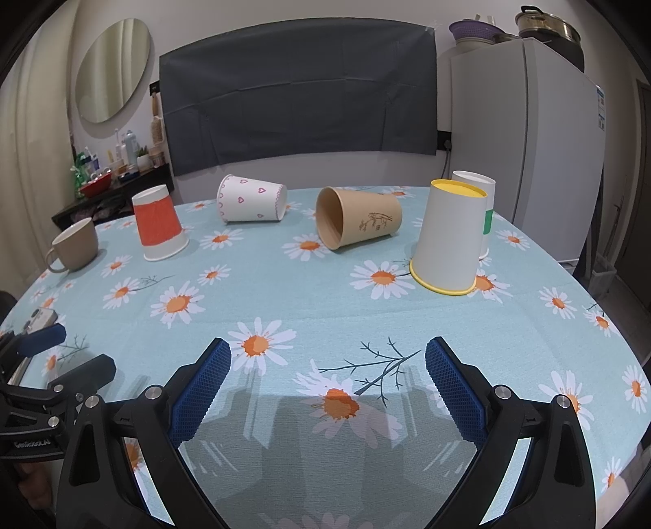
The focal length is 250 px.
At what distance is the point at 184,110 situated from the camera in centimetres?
76.7

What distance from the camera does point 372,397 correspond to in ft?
0.449

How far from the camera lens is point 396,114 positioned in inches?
32.37

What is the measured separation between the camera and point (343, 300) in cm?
21.3

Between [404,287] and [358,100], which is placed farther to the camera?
[358,100]

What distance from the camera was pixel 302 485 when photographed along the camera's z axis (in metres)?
0.092

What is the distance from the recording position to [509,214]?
0.603m

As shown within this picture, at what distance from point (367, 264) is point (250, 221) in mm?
204

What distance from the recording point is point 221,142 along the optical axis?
0.865 meters

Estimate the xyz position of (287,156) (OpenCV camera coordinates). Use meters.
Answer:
(-0.146, -0.453, 0.917)

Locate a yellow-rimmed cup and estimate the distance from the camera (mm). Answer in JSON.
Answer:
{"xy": [450, 236], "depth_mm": 190}

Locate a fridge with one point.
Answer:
(541, 155)

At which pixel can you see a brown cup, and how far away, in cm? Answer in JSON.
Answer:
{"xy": [358, 222], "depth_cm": 25.4}

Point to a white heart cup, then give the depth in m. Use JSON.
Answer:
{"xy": [251, 198], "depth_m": 0.329}

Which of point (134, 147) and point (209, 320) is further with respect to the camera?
point (134, 147)

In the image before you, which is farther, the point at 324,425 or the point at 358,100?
the point at 358,100

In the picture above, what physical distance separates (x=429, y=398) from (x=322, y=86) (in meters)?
1.000

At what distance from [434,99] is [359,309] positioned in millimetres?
1025

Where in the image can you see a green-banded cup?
(488, 221)

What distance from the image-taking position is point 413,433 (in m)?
0.113

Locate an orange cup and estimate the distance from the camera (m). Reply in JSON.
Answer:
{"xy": [158, 223], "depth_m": 0.270}

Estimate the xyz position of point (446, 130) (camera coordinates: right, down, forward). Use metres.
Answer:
(0.520, -0.601, 0.853)

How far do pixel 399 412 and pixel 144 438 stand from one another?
0.428ft
